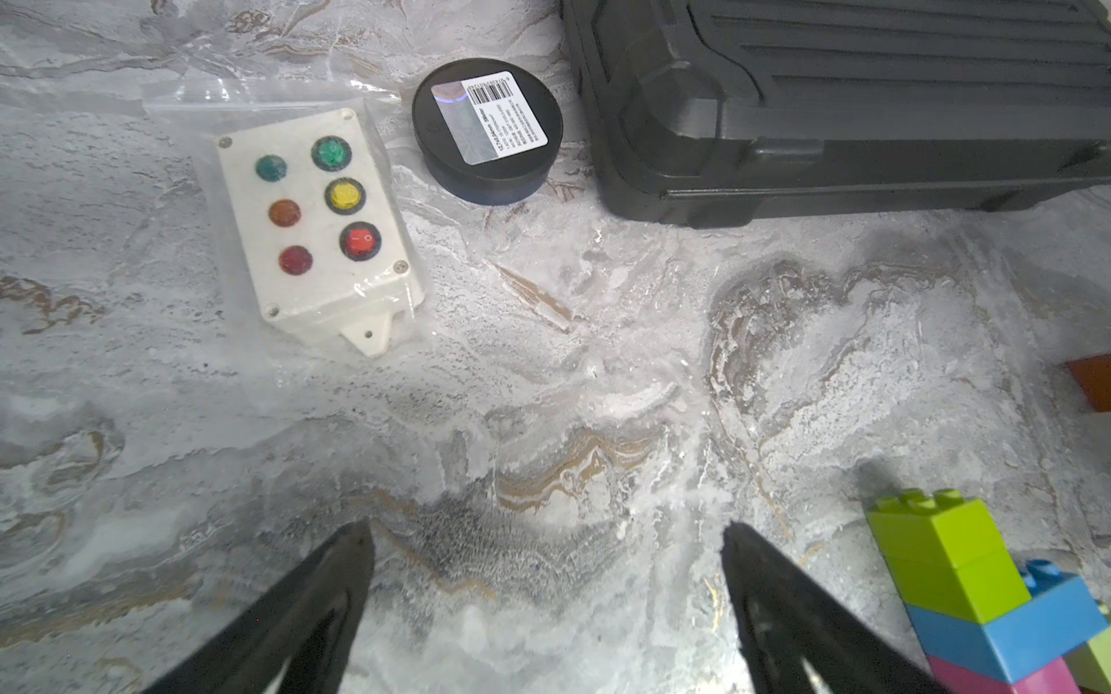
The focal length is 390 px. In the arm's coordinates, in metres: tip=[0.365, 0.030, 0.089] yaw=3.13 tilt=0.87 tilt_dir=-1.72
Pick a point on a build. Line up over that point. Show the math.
Build: at (975, 589)
Spot straight below the gripper: (517, 526)
Gap right in the picture ≈ 0.186 m
Gap up in the picture ≈ -0.022 m
Picture right, in the arm's axes = (cos(yaw), sin(yaw)) = (cos(3.13), sin(3.13)) = (-1.000, 0.012)
Picture up, in the arm's axes = (-sin(yaw), cos(yaw)) = (-0.012, -1.000)
Move = gap right × picture right + gap up × picture up = 0.186 × (-1.000, 0.012) + (-0.022) × (-0.012, -1.000) = (-0.186, 0.024) m
New position = tip + move = (0.365, 0.030) + (-0.186, 0.024) = (0.179, 0.054) m
Distance to move = √((-0.186)² + 0.024²) = 0.188 m
Lined up to begin with (within 0.02 m)? 0.188 ≥ 0.02, so no
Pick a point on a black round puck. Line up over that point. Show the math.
Black round puck: at (488, 130)
Spot straight below the gripper: (517, 526)
Gap right in the picture ≈ -0.023 m
Gap up in the picture ≈ 0.184 m
Picture right, in the arm's axes = (cos(yaw), sin(yaw)) = (cos(3.13), sin(3.13)) = (-1.000, 0.012)
Picture up, in the arm's axes = (-sin(yaw), cos(yaw)) = (-0.012, -1.000)
Move = gap right × picture right + gap up × picture up = -0.023 × (-1.000, 0.012) + 0.184 × (-0.012, -1.000) = (0.021, -0.184) m
New position = tip + move = (0.365, 0.030) + (0.021, -0.184) = (0.386, -0.154) m
Distance to move = √(0.021² + (-0.184)²) = 0.185 m
Lined up to begin with (within 0.02 m)? 0.185 ≥ 0.02, so no
